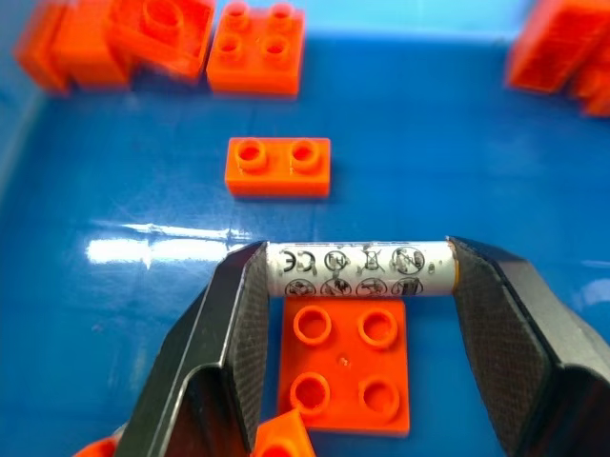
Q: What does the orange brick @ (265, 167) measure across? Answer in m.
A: I'd say 0.020 metres.
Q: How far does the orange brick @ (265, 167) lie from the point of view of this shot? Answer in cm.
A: 12.4 centimetres.
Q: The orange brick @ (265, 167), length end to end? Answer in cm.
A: It measures roughly 3.4 centimetres.
